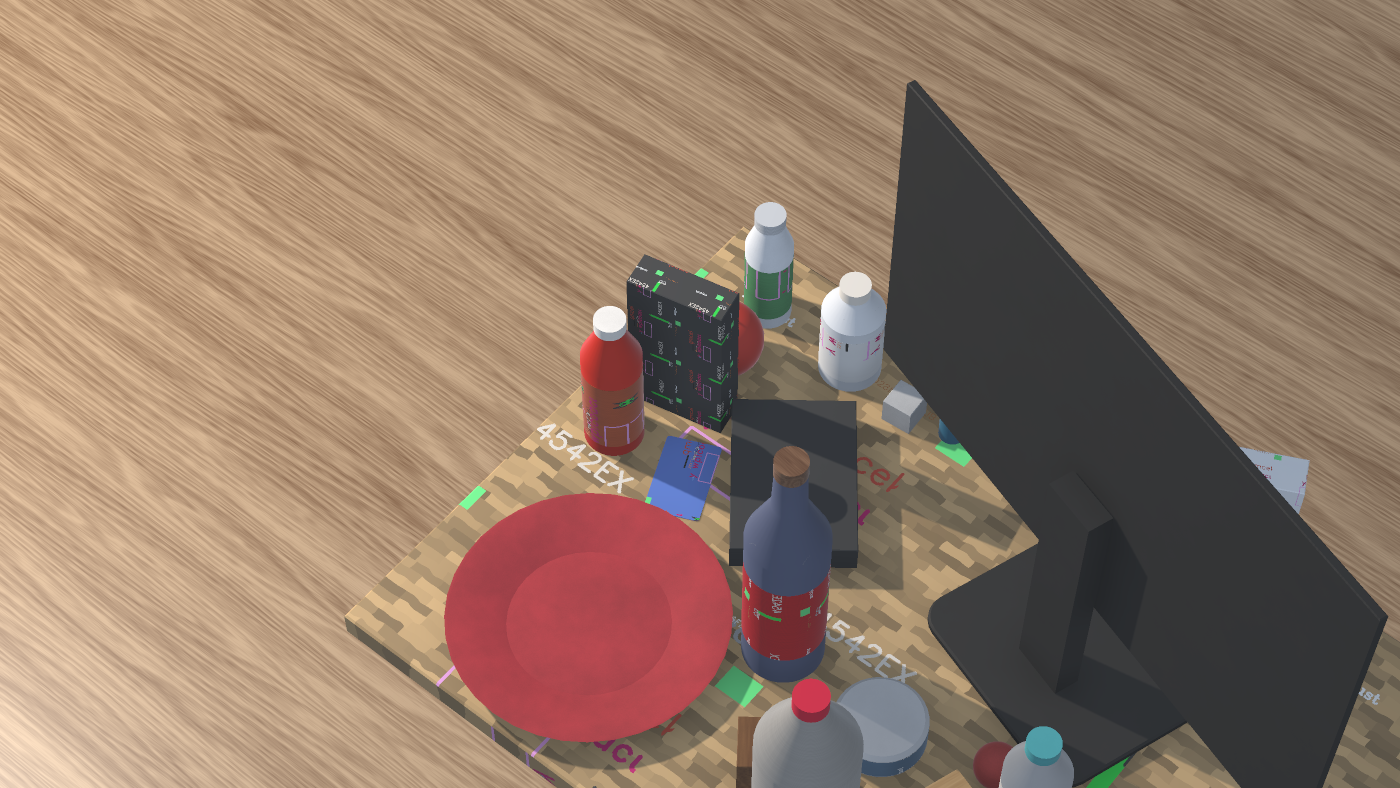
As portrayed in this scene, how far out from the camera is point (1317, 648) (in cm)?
212.9

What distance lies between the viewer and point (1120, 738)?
8.287 ft

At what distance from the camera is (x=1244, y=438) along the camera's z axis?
3551 mm

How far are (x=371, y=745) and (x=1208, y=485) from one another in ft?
4.632

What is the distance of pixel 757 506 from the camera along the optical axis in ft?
8.663

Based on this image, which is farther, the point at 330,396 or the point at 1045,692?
the point at 330,396

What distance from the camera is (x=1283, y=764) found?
7.443 ft

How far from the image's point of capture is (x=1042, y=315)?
2.288 metres

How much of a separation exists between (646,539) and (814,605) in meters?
0.229

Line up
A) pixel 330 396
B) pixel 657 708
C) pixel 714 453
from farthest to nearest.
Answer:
pixel 330 396, pixel 714 453, pixel 657 708

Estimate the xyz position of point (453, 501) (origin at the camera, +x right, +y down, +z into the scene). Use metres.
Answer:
(-0.301, 0.131, 3.497)

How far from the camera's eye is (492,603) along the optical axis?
8.553 ft

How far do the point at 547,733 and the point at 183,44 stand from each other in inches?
67.16

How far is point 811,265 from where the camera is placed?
12.158 feet

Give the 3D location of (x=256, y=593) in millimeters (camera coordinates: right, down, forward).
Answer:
(-530, 238, 3422)

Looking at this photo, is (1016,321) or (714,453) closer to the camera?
(1016,321)

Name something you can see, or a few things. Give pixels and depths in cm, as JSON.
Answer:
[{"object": "plate", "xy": [588, 617], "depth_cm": 260.4}, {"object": "bottle", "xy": [612, 385], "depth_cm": 261.5}]

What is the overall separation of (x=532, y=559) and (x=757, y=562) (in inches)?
11.58
